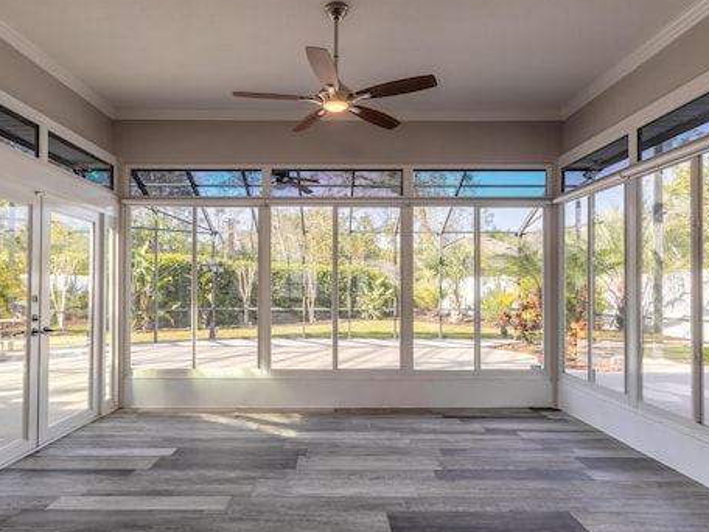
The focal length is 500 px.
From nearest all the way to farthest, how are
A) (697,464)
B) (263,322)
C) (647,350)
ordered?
(697,464) < (647,350) < (263,322)

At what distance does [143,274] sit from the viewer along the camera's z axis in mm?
5305

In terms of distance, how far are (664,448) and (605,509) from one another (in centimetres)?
111

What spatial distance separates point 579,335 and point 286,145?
3.54m

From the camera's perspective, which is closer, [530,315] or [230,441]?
[230,441]

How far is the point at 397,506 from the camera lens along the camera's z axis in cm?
287

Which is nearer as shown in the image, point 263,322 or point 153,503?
point 153,503

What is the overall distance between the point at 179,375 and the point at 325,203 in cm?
240

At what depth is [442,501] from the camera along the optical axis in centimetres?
294

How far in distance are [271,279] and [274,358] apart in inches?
33.6

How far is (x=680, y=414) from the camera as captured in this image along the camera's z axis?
3544 mm

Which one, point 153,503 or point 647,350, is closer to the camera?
point 153,503

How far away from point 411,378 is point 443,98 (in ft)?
9.39

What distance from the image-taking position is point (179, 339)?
17.4ft

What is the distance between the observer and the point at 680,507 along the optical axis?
291cm

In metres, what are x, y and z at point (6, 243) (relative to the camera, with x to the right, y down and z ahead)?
(-2.48, -0.16, 3.54)

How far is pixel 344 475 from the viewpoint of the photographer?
3342 millimetres

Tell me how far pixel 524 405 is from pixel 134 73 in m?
4.96

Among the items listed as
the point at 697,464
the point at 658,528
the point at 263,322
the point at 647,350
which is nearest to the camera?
the point at 658,528

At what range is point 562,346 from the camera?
17.3ft

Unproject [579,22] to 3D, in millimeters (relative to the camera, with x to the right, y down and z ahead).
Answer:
(1574, -1703, 3615)

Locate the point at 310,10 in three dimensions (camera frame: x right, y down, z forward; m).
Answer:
(-0.30, -1.70, 3.40)

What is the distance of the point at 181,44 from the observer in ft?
12.7
